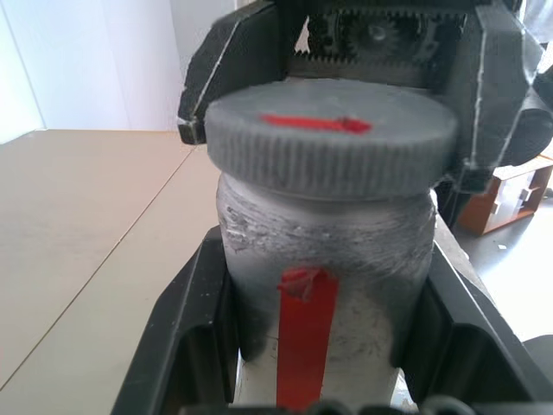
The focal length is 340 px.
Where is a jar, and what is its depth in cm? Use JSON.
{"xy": [325, 284], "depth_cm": 5.7}
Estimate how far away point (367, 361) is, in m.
0.07
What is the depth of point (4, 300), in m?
0.30
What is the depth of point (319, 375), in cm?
6.9
